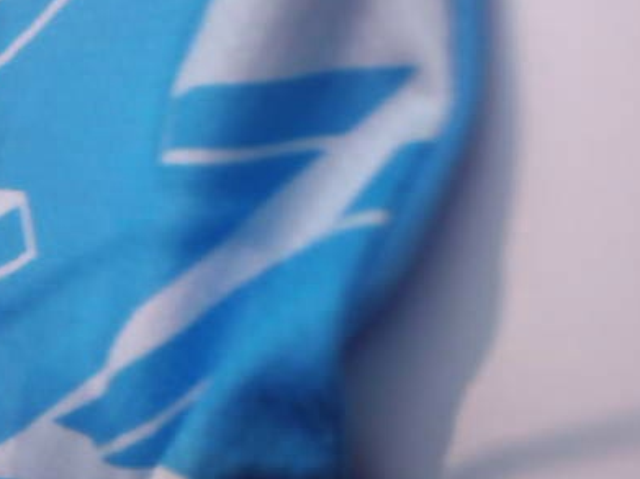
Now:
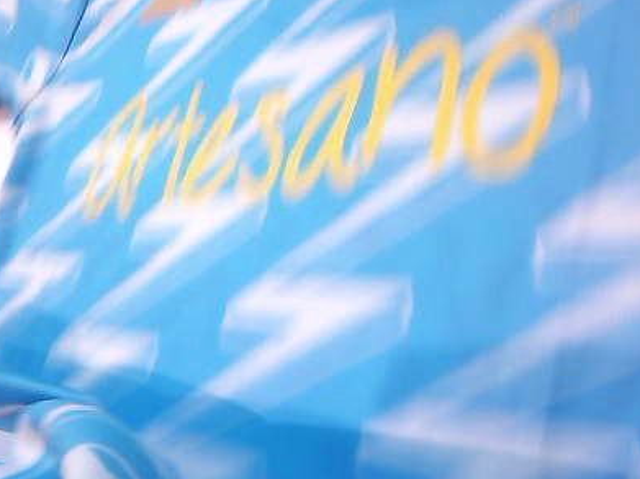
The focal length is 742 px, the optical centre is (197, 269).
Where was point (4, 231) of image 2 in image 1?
out of view
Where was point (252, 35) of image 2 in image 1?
out of view
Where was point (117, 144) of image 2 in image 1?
out of view
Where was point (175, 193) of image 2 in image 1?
out of view
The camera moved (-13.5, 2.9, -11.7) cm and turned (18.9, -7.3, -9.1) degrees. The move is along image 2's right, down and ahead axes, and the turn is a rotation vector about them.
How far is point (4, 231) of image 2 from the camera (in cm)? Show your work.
Same point in image 1: out of view, so can't triangulate
Estimated depth: about 49.6 cm
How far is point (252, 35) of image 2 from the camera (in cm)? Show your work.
Same point in image 1: out of view, so can't triangulate
Estimated depth: about 38.2 cm
